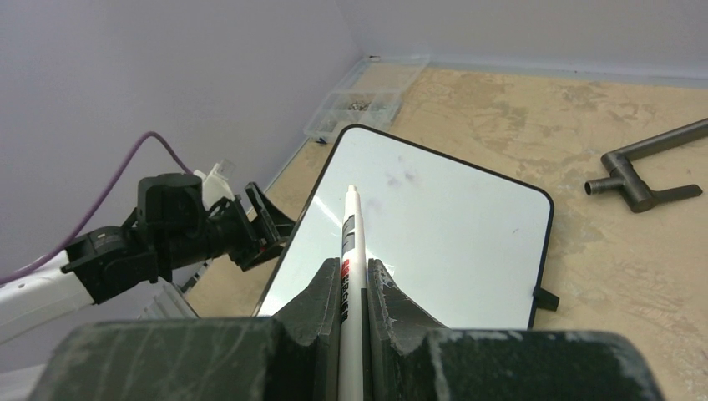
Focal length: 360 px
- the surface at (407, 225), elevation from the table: 12.2 cm.
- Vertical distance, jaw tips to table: 36.4 cm.
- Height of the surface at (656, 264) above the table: 0.0 cm.
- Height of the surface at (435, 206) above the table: 11.0 cm.
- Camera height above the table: 48.4 cm.
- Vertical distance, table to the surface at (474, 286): 6.9 cm.
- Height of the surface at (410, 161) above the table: 13.7 cm.
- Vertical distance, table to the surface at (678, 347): 0.0 cm.
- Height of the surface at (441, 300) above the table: 8.6 cm.
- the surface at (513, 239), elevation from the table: 5.3 cm.
